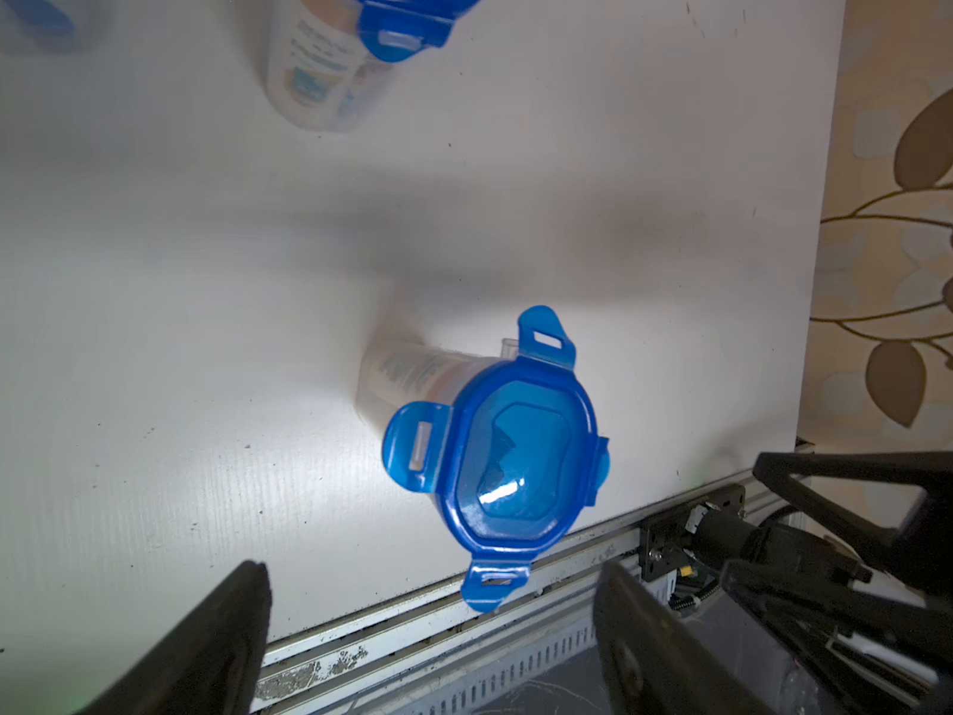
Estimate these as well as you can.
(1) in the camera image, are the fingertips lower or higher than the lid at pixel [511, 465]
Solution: lower
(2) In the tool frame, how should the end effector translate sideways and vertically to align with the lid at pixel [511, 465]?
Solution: 3.4 centimetres right, then 2.9 centimetres down
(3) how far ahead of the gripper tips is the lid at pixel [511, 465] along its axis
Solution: 7.2 centimetres
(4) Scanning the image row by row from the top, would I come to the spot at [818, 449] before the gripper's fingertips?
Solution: yes
